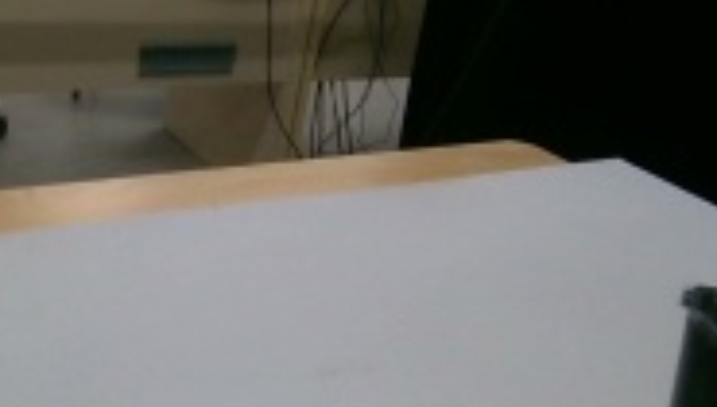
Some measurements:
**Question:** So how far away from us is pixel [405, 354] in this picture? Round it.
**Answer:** 42 cm

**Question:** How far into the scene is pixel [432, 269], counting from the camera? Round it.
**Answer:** 52 cm

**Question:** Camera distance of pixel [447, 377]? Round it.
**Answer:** 41 cm

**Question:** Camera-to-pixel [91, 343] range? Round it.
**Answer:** 37 cm

